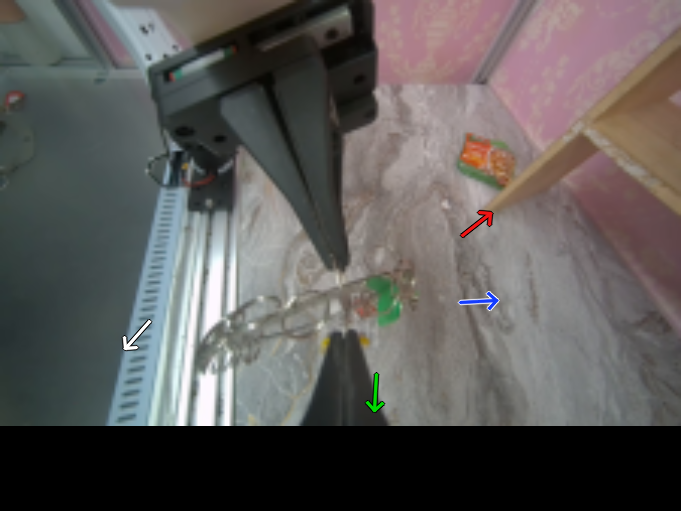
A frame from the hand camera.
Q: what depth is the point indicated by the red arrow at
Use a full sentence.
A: The scene depth at the point indicated by the red arrow is 0.478 meters.
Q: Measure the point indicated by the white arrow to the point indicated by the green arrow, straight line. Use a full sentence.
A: The distance of the point indicated by the white arrow from the point indicated by the green arrow is about 0.387 meters.
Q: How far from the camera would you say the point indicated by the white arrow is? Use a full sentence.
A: From the look of it, the point indicated by the white arrow is 0.299 meters from the camera.
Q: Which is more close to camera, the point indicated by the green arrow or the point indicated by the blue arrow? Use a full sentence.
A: Of the point indicated by the blue arrow and the point indicated by the green arrow, the one nearer the lens is the point indicated by the green arrow.
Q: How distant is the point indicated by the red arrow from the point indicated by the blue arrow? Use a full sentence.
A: The estimated distance from the point indicated by the red arrow to the point indicated by the blue arrow is 0.164 meters.
